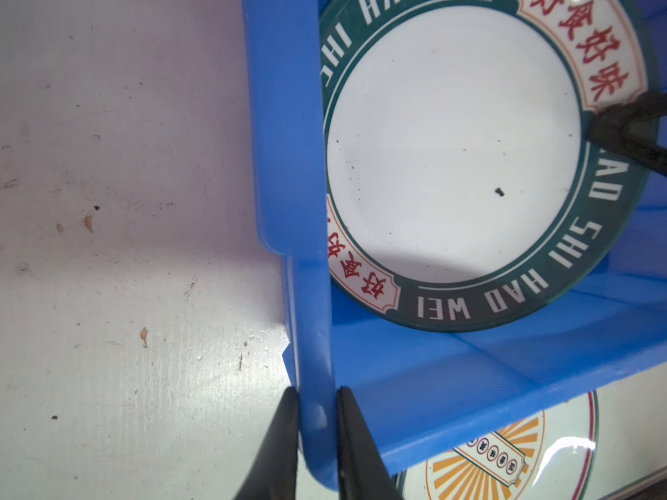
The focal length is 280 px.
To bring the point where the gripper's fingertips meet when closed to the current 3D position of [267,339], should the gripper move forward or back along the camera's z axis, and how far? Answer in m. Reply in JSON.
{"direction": "forward", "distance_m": 0.084}

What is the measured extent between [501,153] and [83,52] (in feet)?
0.751

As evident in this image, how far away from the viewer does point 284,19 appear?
73 millimetres

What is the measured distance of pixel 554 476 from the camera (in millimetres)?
268

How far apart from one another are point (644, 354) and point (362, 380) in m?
0.145

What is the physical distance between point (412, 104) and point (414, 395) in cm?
14.1

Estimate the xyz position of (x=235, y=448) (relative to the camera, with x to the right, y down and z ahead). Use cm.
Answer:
(-6.4, 12.0, 17.8)

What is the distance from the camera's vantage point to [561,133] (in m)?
0.168

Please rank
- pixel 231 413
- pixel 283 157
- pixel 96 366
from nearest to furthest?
pixel 283 157 → pixel 96 366 → pixel 231 413

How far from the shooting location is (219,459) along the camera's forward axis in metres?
0.175

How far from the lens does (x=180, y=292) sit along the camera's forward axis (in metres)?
0.156

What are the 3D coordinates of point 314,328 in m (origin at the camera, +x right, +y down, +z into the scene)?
(-0.006, 0.022, 0.085)

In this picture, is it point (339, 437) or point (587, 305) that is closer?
point (339, 437)

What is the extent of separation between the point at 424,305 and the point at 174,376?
15.3 cm

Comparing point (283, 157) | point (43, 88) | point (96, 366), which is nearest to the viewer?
point (283, 157)

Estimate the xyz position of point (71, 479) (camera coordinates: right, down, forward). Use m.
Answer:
(-0.144, 0.117, 0.146)

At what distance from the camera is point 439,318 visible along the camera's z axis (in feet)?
0.553

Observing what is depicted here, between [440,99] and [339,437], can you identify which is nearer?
[339,437]

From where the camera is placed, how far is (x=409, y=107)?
0.160 meters

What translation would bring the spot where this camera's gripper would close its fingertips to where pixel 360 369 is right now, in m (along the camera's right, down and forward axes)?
(0.020, 0.006, 0.048)

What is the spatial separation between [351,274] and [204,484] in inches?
6.10

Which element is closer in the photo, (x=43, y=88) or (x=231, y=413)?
(x=43, y=88)

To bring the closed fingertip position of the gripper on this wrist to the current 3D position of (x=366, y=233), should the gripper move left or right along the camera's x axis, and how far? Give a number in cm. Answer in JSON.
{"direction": "right", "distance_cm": 2.6}

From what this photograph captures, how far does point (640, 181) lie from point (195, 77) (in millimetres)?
246

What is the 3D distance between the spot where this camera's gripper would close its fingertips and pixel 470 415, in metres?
0.065

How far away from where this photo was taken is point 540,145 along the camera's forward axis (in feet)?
0.558

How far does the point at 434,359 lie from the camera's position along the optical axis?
148 millimetres
